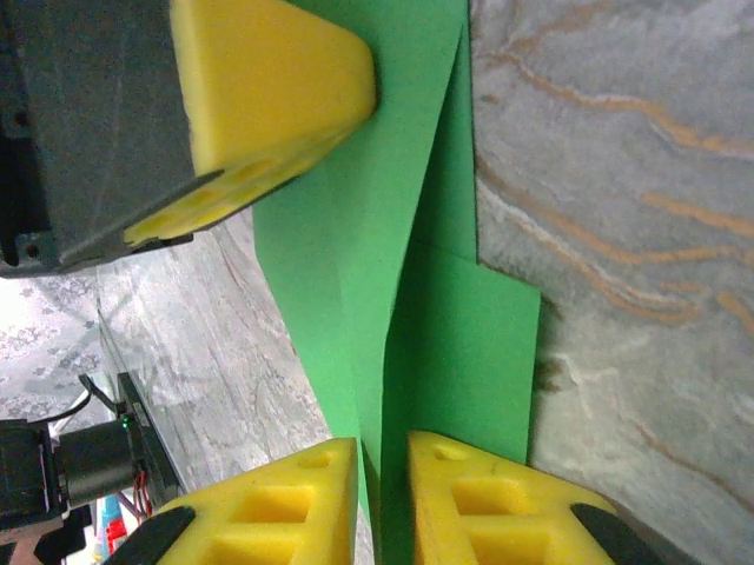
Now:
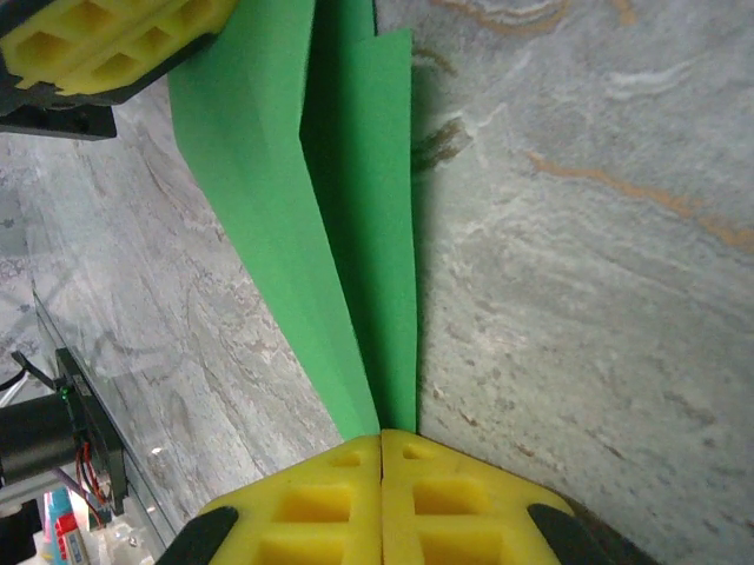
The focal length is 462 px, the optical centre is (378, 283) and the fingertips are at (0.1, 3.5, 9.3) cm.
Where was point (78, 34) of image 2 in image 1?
[187, 208]
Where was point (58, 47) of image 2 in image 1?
[167, 218]
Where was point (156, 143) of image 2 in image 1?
[233, 239]
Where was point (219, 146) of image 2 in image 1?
[298, 280]
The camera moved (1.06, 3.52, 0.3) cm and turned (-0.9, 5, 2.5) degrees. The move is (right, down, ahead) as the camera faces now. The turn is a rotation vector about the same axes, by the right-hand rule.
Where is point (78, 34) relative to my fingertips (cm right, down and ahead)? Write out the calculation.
In image 1: (187, 208)
Lens distortion: small
Without the rotation = (187, 208) rotated by (0.9, -5, -2.5) degrees = (134, 207)
Disparity in y = 207 - 34 = 173 px
Pixels from centre = 207 - 283 = -76 px
Depth = (focal length * move down - pixels from centre * move ahead) / disparity = (462 * 3.52 - (-76) * 0.3) / 173 = (1626.24 - (-22.8)) / 173 = 1649.04 / 173 = 9.5 cm
Right of the camera = (x - centre x) * depth / focal length = (78 - 378) * 9.5 / 462 = -6.2 cm
Down from the camera = (y - centre y) * depth / focal length = (34 - 283) * 9.5 / 462 = -5.1 cm
Offset = (right, down, depth) - fingertips = (-6.2, -5.1, 9.5) - (0.1, 3.5, 9.3) = (-6.3, -8.6, 0.2) cm
Would closing now pinch that exact spot? no
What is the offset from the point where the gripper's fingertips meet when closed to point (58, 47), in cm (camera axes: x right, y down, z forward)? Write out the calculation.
In image 1: (167, 218)
Lens distortion: small
Without the rotation = (167, 218) rotated by (0.9, -5, -2.5) degrees = (113, 218)
Disparity in y = 218 - 47 = 171 px
Pixels from centre = 218 - 283 = -65 px
Depth = (focal length * move down - pixels from centre * move ahead) / disparity = (462 * 3.52 - (-65) * 0.3) / 171 = (1626.24 - (-19.5)) / 171 = 1645.74 / 171 = 9.6 cm
Right of the camera = (x - centre x) * depth / focal length = (58 - 378) * 9.6 / 462 = -6.6 cm
Down from the camera = (y - centre y) * depth / focal length = (47 - 283) * 9.6 / 462 = -4.9 cm
Offset = (right, down, depth) - fingertips = (-6.6, -4.9, 9.6) - (0.1, 3.5, 9.3) = (-6.7, -8.4, 0.3) cm
Would closing now pinch that exact spot? no
